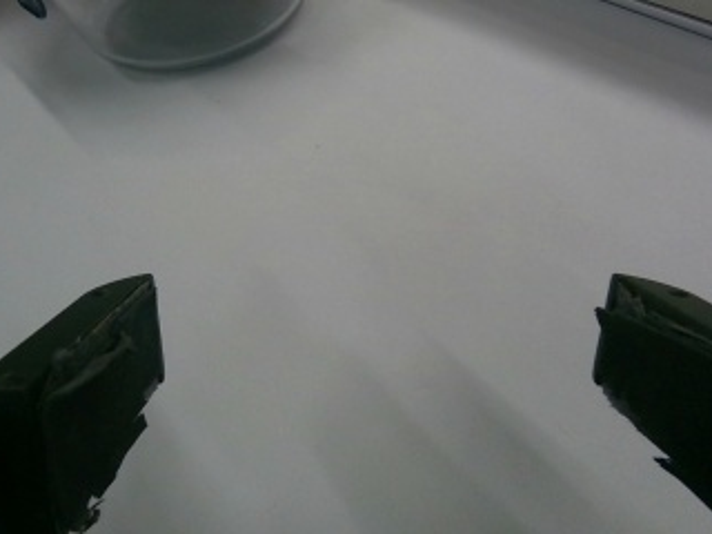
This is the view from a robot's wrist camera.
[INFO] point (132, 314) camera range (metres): 0.078
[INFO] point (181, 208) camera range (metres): 0.181
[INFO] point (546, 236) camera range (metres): 0.162
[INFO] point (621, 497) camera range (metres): 0.118
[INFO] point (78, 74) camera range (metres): 0.240
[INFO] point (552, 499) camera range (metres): 0.118
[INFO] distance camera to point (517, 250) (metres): 0.160
